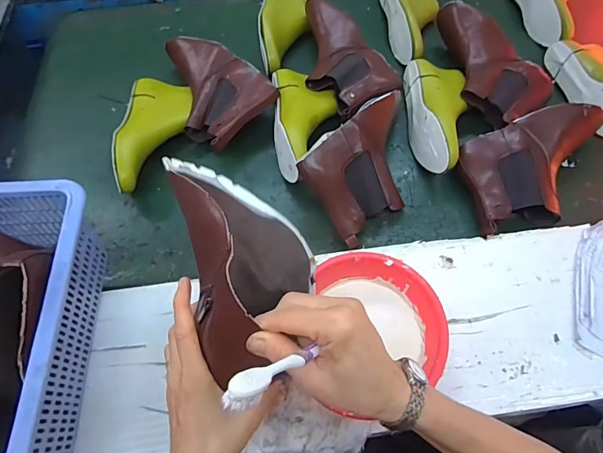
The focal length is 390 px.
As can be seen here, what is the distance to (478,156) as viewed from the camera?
2.091 feet

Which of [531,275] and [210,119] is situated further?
[210,119]

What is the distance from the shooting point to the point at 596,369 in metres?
0.496

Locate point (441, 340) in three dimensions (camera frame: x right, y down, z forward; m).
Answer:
(0.169, 0.137, 0.465)

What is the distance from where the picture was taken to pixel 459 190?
0.663 meters

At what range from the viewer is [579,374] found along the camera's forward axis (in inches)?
19.51

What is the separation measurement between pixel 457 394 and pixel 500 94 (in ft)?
1.714

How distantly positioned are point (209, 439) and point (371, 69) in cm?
66.0

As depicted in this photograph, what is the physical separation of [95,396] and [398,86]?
2.308ft

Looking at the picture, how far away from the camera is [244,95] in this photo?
2.342 feet

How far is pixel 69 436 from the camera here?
1.578ft

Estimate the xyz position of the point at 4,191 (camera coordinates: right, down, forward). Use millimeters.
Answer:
(-352, -42, 490)

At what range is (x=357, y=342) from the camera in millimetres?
285

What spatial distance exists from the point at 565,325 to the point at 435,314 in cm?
20.2

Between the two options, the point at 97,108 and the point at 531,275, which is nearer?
the point at 531,275

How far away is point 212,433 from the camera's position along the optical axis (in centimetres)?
34.3

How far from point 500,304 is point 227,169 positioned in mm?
499

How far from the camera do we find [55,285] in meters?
0.431

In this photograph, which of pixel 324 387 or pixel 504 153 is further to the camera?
pixel 504 153

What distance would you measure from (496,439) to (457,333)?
0.686ft

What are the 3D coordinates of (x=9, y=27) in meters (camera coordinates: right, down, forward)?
(-0.668, -0.457, 0.944)

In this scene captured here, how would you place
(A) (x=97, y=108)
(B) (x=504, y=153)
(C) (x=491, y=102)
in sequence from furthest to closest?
1. (A) (x=97, y=108)
2. (C) (x=491, y=102)
3. (B) (x=504, y=153)

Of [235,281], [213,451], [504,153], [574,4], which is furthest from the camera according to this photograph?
[574,4]
